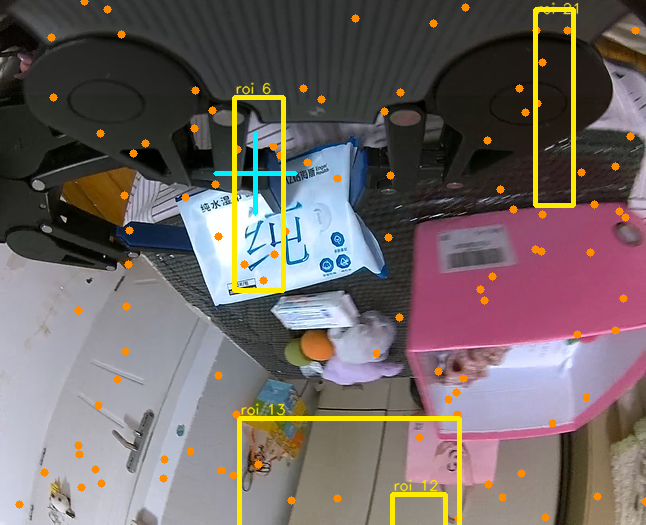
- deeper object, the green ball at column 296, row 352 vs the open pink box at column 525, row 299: the green ball
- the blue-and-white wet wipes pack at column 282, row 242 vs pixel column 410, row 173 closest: pixel column 410, row 173
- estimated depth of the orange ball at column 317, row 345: 37.2 cm
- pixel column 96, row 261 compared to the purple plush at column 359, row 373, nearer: pixel column 96, row 261
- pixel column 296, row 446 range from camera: 100.5 cm
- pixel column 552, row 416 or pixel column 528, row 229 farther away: pixel column 552, row 416
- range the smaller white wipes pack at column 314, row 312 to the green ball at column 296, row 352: 9.9 cm
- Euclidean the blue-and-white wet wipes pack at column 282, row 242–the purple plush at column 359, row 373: 28.1 cm
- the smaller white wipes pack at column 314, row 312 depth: 32.1 cm
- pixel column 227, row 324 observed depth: 43.5 cm
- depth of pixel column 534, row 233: 16.4 cm
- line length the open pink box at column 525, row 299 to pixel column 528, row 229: 5.9 cm
